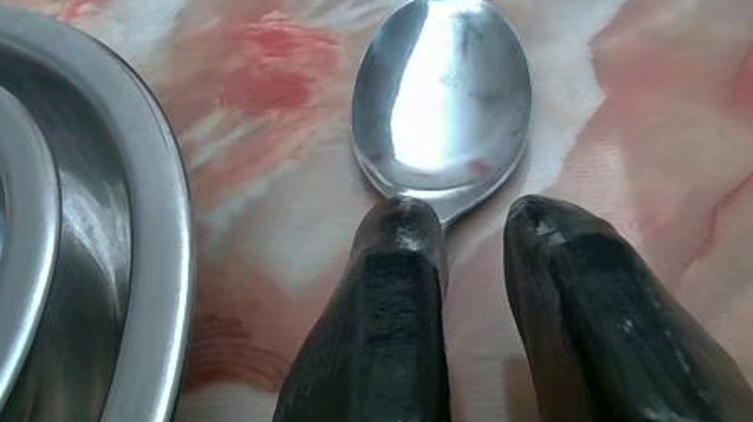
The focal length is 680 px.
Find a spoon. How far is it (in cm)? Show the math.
Position in the image: (441, 99)
Edges: (361, 61), (527, 144)
Size in the image = √((527 - 361)² + (144 - 61)²) = 186 px
Physical size ≈ 4.4 cm
Distance = focal length × physical size / size in the image = 680 × 4.4 / 186 = 16.1 cm
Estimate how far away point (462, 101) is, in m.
0.151
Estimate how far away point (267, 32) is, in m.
0.192
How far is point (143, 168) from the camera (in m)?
0.101
